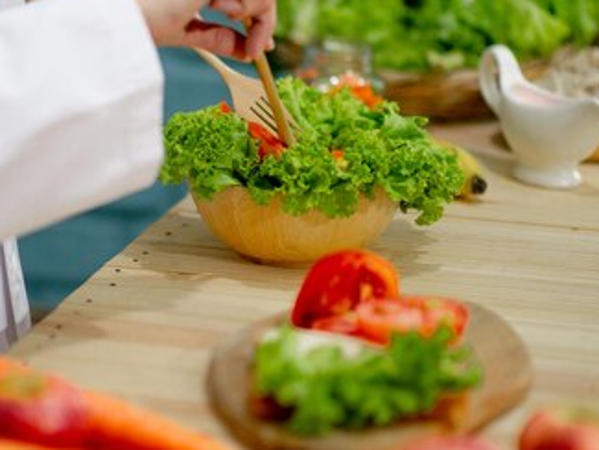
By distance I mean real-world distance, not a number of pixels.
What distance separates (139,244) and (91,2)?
46 centimetres

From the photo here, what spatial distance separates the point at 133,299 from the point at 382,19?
3.09 ft

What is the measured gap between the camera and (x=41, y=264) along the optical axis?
9.84 ft

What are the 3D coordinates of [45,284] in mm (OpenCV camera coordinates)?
(-513, 121, 3009)

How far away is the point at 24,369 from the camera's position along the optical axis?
110cm

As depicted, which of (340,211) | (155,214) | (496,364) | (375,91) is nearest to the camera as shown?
(496,364)

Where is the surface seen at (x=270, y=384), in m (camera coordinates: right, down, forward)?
(-0.02, 0.12, 1.10)

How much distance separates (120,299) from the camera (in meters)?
1.43

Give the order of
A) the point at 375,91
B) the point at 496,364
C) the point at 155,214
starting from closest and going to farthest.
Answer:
the point at 496,364, the point at 375,91, the point at 155,214

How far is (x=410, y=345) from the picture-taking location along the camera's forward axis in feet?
3.55

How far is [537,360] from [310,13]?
1118 mm

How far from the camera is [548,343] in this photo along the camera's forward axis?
1.35m

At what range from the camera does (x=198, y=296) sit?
145 centimetres

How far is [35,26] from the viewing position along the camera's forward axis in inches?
45.8

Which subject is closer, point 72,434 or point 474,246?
point 72,434

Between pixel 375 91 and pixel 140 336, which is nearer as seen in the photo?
pixel 140 336

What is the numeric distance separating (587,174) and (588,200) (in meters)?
0.12

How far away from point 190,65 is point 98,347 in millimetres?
1622

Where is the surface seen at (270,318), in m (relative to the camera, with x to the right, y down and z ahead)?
(-0.03, 0.08, 1.31)

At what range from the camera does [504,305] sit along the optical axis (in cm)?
145

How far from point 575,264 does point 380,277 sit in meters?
0.35

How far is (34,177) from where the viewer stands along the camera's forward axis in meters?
1.15

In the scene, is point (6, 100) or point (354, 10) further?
point (354, 10)
